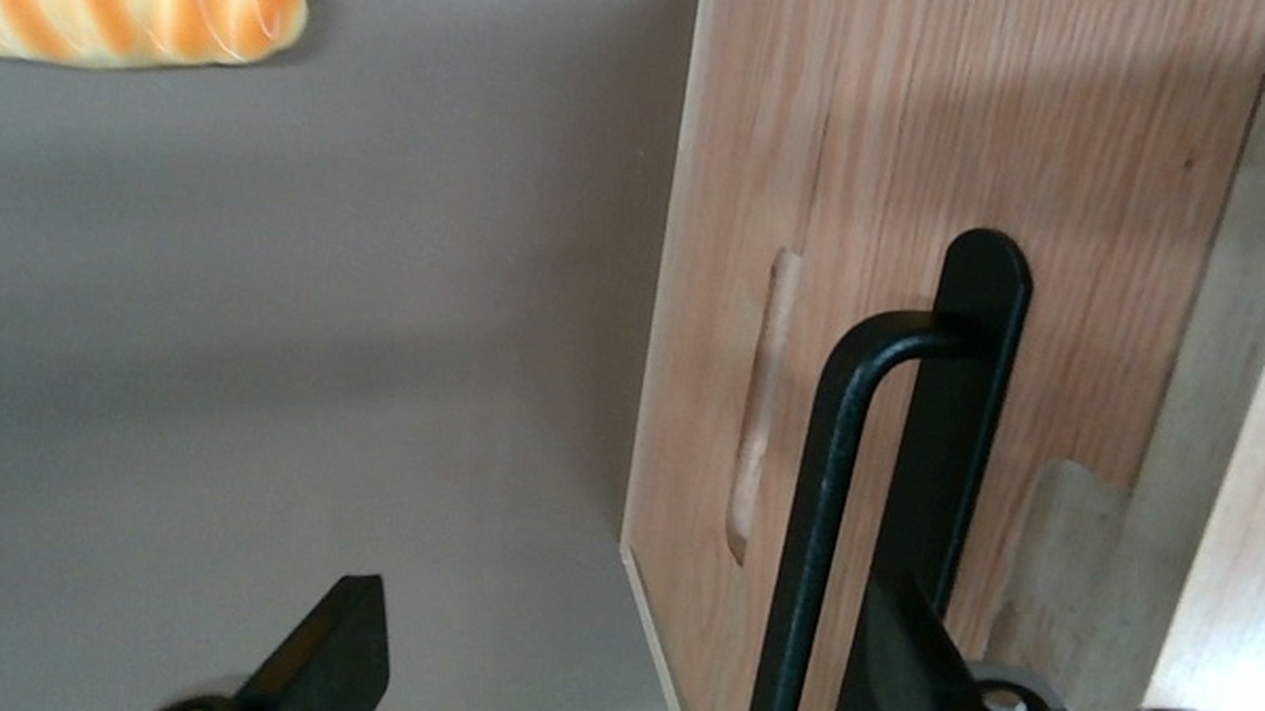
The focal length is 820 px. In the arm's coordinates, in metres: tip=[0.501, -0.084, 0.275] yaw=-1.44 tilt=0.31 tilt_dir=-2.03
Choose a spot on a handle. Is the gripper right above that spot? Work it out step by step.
Handle: pixel (965, 339)
Where the gripper would land: (516, 217)
Error right in the picture ≈ 0.079 m
Error up in the picture ≈ 0.032 m (measured in the arm's xy plane; from this camera angle, the point appears below the landing spot)
Picture right, in the arm's axes = (cos(yaw), sin(yaw)) = (cos(-1.44), sin(-1.44)) = (0.130, -0.991)
Picture up, in the arm's axes = (-sin(yaw), cos(yaw)) = (0.991, 0.130)
Move = error right · picture right + error up · picture up = 0.079 · (0.130, -0.991) + 0.032 · (0.991, 0.130) = (0.042, -0.074) m
Goal = tip + move = (0.501, -0.084) + (0.042, -0.074) = (0.543, -0.158) m
Distance to move = √(0.042² + (-0.074)²) = 0.085 m
Lined up (within 0.02 m)? 0.085 ≥ 0.02, so no
